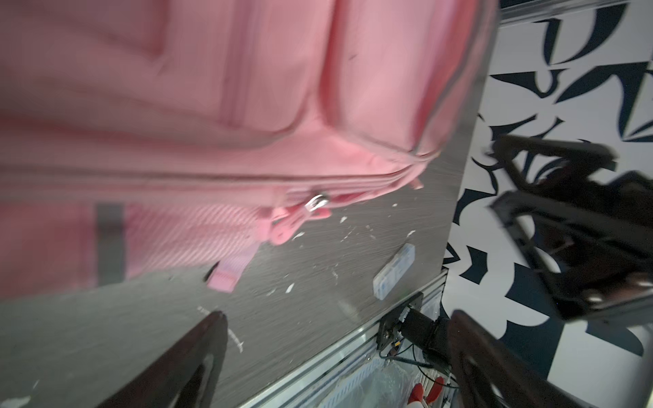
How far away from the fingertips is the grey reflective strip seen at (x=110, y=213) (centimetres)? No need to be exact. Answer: 11cm
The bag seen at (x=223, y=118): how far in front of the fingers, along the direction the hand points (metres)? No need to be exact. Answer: 0.04m
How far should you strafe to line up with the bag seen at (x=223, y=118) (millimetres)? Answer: Left by 46mm
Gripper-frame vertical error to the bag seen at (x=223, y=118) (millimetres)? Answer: Up by 72mm
